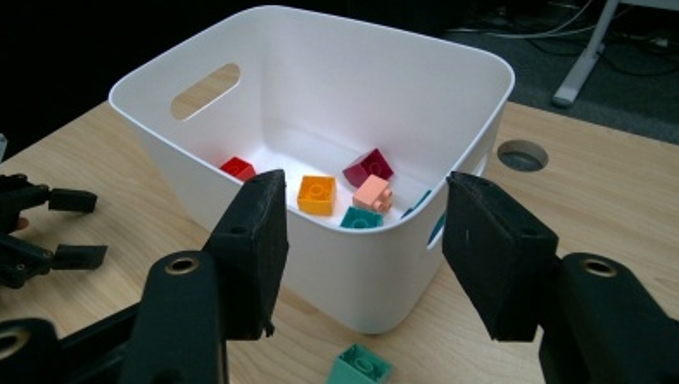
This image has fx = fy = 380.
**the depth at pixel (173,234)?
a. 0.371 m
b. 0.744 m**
a.

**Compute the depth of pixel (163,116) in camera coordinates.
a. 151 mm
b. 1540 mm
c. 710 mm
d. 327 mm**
d.

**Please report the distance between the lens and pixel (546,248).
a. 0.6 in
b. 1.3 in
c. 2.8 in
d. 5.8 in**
c.

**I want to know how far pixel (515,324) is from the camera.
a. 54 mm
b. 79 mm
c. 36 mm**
b.

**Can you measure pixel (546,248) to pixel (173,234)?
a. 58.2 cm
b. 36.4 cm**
b.

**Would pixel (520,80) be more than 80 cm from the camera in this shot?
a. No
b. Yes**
b.

